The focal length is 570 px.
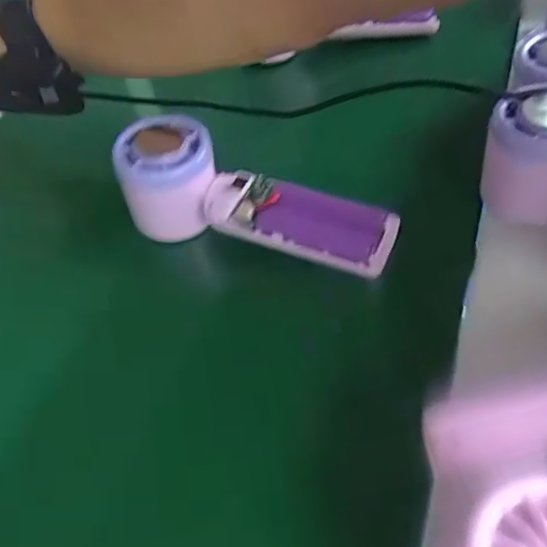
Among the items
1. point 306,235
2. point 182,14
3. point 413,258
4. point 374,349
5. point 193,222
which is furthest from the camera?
point 374,349

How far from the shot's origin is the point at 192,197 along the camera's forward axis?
33.0 centimetres

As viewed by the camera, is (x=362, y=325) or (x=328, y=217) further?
(x=362, y=325)

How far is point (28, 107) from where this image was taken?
350 mm

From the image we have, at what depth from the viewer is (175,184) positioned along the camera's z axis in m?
0.321

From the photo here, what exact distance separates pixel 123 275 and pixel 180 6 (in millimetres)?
208

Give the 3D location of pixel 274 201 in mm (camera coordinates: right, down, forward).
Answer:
(1, -39, 310)

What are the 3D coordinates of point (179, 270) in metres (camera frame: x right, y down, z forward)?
(-0.075, -0.002, 0.455)

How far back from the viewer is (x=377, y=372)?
1.693ft

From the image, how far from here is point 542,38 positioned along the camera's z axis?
33.5cm

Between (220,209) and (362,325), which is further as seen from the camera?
(362,325)

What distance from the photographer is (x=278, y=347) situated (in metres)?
0.506

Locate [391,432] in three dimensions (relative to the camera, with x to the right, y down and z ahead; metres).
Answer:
(0.109, 0.148, 0.532)

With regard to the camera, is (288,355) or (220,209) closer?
(220,209)

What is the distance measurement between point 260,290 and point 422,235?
0.136m

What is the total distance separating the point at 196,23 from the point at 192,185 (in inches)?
5.46

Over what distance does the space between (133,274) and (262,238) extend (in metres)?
0.180

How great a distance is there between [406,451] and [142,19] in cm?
42.6

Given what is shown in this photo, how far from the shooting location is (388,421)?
1.739 feet

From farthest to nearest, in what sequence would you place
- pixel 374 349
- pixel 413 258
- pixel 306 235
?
pixel 374 349, pixel 413 258, pixel 306 235

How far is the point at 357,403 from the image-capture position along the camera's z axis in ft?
1.728

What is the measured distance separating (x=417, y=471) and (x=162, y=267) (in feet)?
0.993

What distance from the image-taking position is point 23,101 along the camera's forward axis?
13.66 inches
